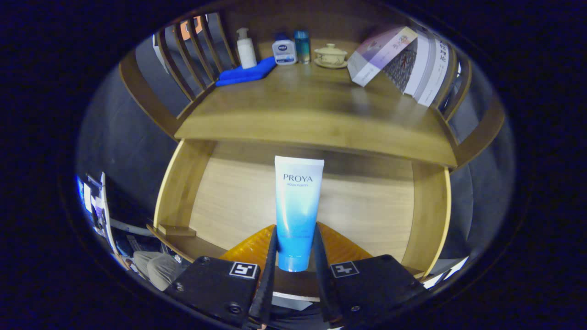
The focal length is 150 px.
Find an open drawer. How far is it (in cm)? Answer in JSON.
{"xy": [220, 201], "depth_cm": 26.7}
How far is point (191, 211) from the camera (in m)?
0.25
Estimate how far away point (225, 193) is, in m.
0.28
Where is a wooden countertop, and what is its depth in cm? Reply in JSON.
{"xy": [312, 101], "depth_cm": 22.0}
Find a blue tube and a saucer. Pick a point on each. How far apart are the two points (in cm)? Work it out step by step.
Blue tube: pixel (297, 211), depth ~ 11.5 cm
Saucer: pixel (330, 66), depth ~ 27.7 cm
Difference in the image plane ~ 34.1 cm
Depth difference = 27.7 - 11.5 = 16.2 cm
Total distance = sqrt(difference in the image plane**2 + depth difference**2) = sqrt(34.1**2 + 16.2**2) = 37.8 cm
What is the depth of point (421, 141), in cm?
16.2
